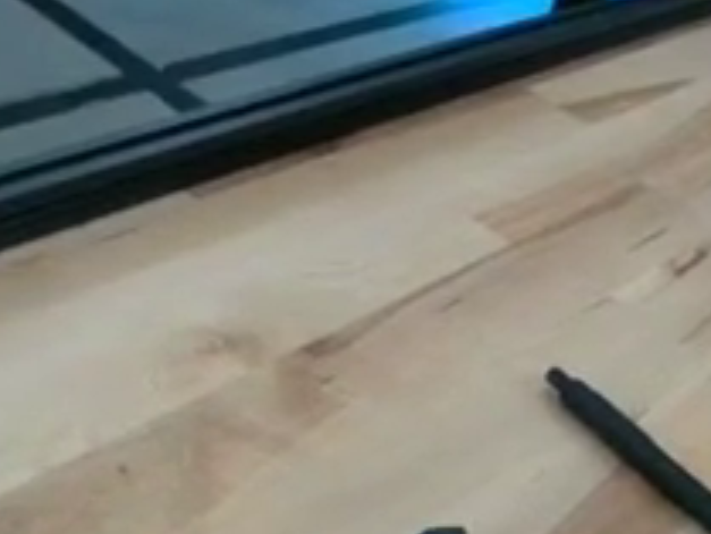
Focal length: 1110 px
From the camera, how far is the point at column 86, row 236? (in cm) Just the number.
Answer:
40.8
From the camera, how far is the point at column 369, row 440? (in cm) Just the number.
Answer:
34.0
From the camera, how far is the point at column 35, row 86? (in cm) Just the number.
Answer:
230.8
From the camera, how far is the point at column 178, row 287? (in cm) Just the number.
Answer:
39.1
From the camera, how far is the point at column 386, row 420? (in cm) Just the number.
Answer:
34.8
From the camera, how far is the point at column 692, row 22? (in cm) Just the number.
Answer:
68.1
